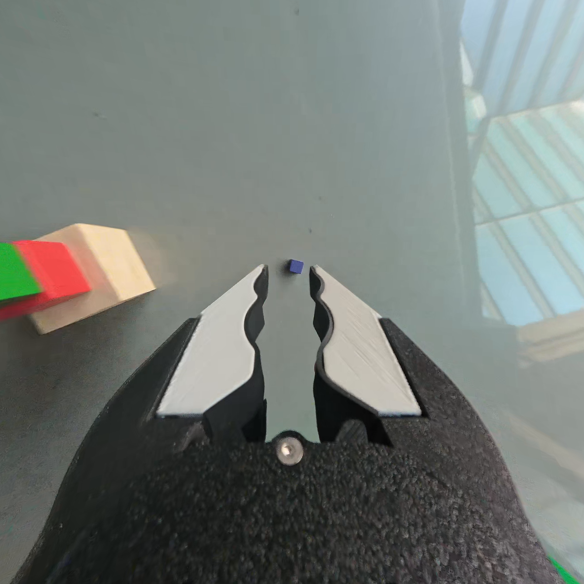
### Tell me whether the spot at 499,116 is closer to the camera than the wooden cube at 107,268. Write 1 for yes and 0 for no.
0

### does the red cube at 53,272 sit further than 27 cm away from the lens
Write 1 for yes and 0 for no.
0

### Estimate depth: the green cube at 15,275. I need it in centimetres.
10.9

